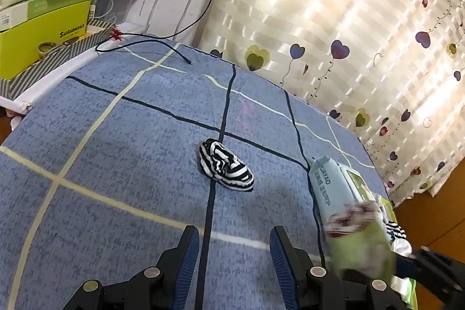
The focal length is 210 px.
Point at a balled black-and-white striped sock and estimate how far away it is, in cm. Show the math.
Pixel: (225, 171)
Edge pixels: (198, 147), (252, 190)
Size in the image = sqrt((252 - 198)^2 + (190 - 147)^2) = 69 px
True size: about 8.1 cm
Distance from the camera = focal length * true size / size in the image = 210 * 8.1 / 69 = 24.7 cm
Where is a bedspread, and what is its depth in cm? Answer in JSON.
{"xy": [96, 222], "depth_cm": 15.8}
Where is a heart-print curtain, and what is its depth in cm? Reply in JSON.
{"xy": [371, 50], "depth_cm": 46.1}
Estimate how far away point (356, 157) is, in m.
0.534
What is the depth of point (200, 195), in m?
0.229
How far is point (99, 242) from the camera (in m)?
0.151
